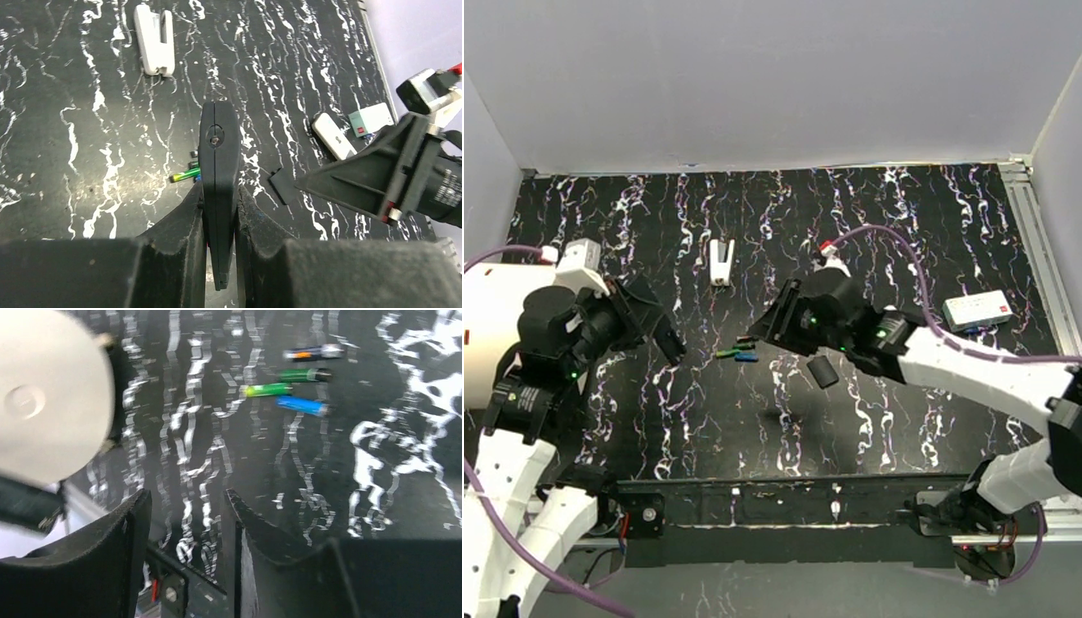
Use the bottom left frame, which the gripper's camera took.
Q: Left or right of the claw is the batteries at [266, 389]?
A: right
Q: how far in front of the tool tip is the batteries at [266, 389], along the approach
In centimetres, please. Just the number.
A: 14.0
